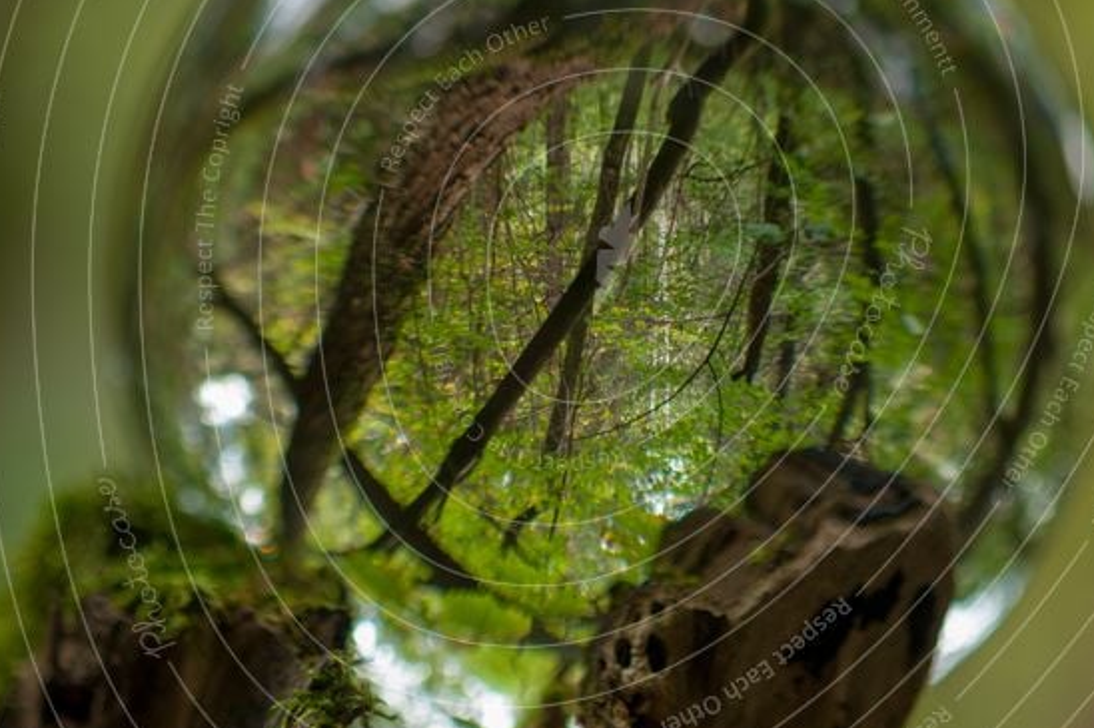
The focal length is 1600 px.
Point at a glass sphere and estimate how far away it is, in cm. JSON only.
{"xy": [599, 230], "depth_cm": 13.3}
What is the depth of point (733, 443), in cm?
13.6
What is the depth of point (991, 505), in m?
0.139
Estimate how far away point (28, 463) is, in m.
0.143
